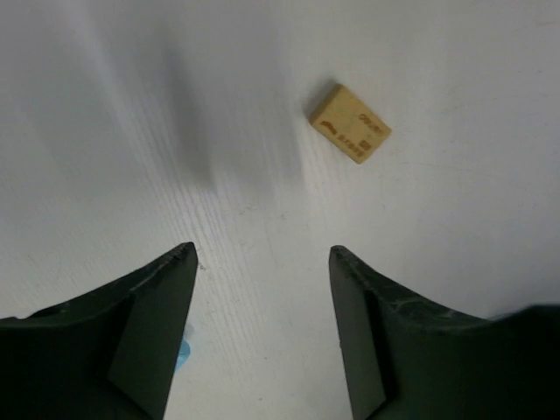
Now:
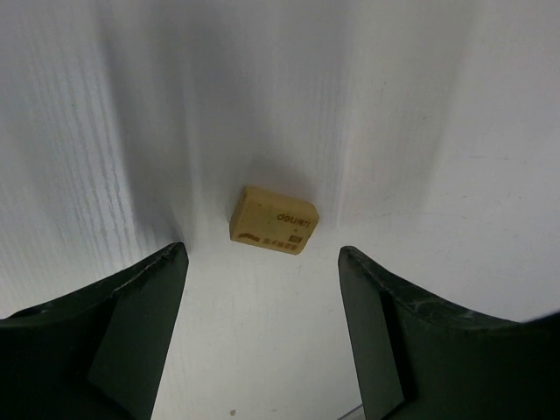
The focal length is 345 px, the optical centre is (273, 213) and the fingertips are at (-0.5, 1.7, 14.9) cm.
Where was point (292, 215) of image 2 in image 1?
[372, 119]
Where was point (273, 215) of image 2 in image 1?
[357, 112]
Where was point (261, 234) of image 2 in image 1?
[339, 128]
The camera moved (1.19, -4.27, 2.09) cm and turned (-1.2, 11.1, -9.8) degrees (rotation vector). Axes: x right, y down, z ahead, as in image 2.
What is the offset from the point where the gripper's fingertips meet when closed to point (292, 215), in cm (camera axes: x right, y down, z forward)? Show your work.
Match in image 1: (372, 119)
Lens distortion: small
With the camera's turn undone = (372, 119) rotated by (1.2, -11.1, 9.8) degrees = (318, 127)
Shift in y = 127 − 215 = -88 px
Pixels from centre = 127 − 213 = -86 px
Depth = (focal length × move down − pixels from centre × move ahead) ÷ shift = (345 × (-4.27) − (-86) × 2.09) ÷ (-88) = (-1473.15 − (-179.74)) ÷ (-88) = -1293.41 ÷ (-88) = 14.7 cm
Right of the camera = (x − centre x) × depth ÷ focal length = (292 − 273) × 14.7 ÷ 345 = 0.8 cm
Down from the camera = (y − centre y) × depth ÷ focal length = (215 − 213) × 14.7 ÷ 345 = 0.1 cm
From the fingertips = (right, down, depth) − fingertips = (0.8, 0.1, 14.7) − (-0.5, 1.7, 14.9) = (1.3, -1.6, -0.2) cm
Would the fingertips close on that exact spot? maybe
